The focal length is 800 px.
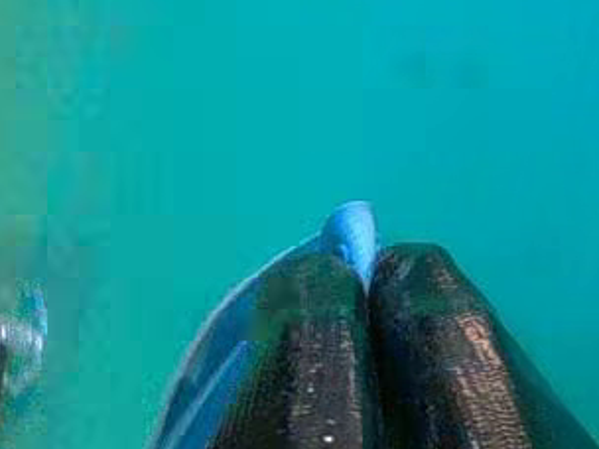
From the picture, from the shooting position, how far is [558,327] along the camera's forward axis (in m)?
0.092

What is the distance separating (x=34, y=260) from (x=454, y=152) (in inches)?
4.62

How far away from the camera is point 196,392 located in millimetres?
119

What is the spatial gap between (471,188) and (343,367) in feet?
0.140

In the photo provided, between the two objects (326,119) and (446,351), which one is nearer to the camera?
(446,351)

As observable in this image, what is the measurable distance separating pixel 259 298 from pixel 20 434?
0.110m

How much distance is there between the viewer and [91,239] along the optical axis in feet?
0.567

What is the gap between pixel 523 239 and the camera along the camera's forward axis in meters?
0.099

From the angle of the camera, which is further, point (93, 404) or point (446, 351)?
point (93, 404)

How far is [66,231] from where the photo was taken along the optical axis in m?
0.181

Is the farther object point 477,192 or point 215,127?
point 215,127

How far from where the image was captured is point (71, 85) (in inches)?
7.64

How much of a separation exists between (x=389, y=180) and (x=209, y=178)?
4.3 cm

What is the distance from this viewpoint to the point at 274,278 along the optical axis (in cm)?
9.1

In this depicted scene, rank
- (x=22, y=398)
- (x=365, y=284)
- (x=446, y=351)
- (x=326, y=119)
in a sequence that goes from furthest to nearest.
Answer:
(x=22, y=398)
(x=326, y=119)
(x=365, y=284)
(x=446, y=351)

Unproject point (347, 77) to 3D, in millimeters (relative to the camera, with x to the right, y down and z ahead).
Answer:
(8, -23, 126)

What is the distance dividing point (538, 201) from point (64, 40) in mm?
145

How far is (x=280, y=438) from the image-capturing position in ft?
0.212

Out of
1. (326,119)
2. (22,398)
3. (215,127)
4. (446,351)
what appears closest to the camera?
(446,351)

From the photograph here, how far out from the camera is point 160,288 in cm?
15.0

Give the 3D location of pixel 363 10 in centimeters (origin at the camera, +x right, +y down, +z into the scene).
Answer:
(1.0, -3.4, 12.7)

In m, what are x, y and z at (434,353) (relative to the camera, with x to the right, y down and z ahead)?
(0.013, 0.012, 0.076)

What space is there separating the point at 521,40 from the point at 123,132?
0.095 m
